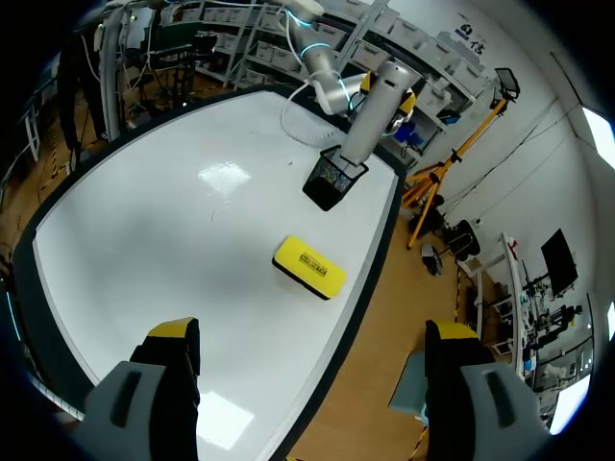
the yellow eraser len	4.3 inches
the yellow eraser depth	11.5 inches
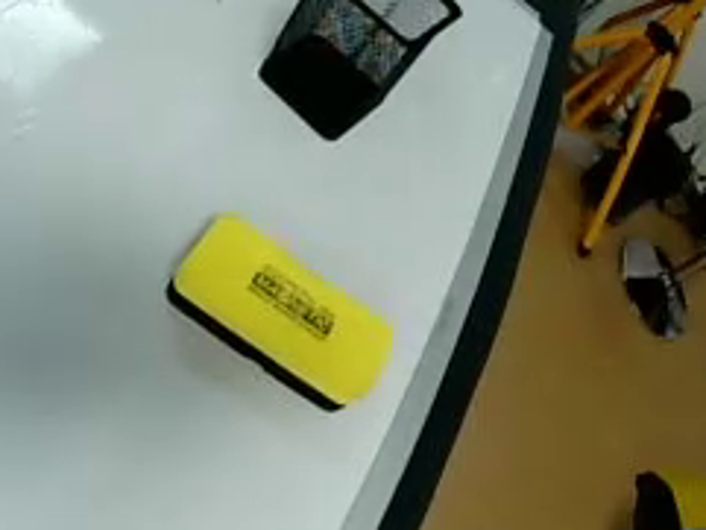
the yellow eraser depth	11.5 inches
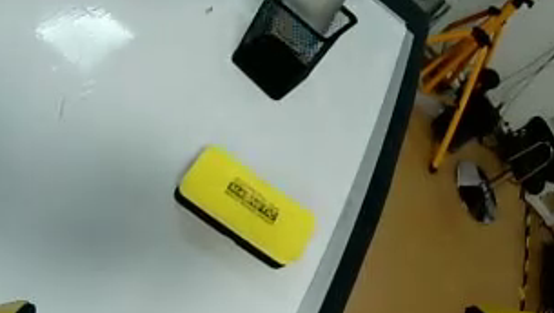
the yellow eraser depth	11.5 inches
